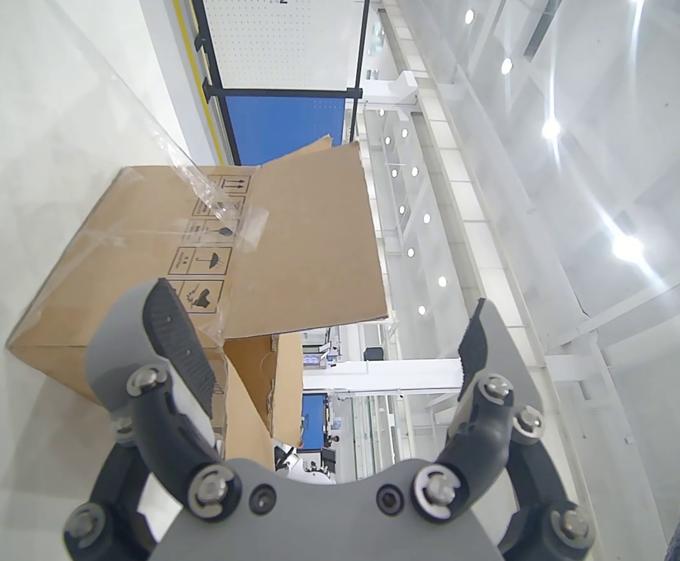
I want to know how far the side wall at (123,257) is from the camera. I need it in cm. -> 25.2 centimetres
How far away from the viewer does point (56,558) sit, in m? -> 0.220 metres
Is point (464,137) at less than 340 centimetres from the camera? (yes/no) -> no
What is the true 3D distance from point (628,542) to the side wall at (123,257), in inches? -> 340.1 inches
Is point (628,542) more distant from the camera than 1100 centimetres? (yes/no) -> no
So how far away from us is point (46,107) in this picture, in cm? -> 22.6 centimetres
